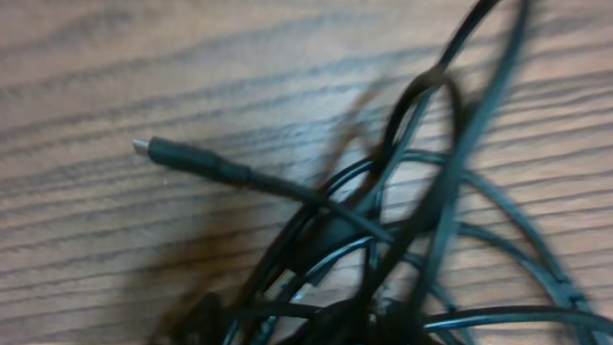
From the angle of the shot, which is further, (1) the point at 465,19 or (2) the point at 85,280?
(1) the point at 465,19

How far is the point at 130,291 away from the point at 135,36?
93 millimetres

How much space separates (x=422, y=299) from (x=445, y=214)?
0.109 feet

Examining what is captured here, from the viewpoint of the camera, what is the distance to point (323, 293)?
0.137 metres

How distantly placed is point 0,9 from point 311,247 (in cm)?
14.1

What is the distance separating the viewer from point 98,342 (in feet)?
0.422

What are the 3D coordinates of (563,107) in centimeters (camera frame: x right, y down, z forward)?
(10.6, -2.7, 15.5)

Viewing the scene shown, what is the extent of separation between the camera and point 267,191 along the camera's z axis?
13.9 cm

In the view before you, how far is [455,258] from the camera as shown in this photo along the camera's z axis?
5.70 inches

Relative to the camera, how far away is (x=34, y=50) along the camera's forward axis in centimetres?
13.5

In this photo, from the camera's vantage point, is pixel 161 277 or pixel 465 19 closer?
pixel 161 277

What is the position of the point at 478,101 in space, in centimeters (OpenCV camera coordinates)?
(6.9, -2.8, 15.1)

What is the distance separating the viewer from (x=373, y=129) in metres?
0.146

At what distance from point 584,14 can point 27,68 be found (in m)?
0.222

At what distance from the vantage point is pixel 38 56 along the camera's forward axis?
135 millimetres

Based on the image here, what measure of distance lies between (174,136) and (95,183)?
0.106 ft

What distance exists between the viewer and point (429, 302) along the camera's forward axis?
0.143m

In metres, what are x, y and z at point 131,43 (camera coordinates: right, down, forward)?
(-0.065, -0.048, 0.139)

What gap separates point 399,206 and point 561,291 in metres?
0.073

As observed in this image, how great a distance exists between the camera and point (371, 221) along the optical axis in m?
0.139
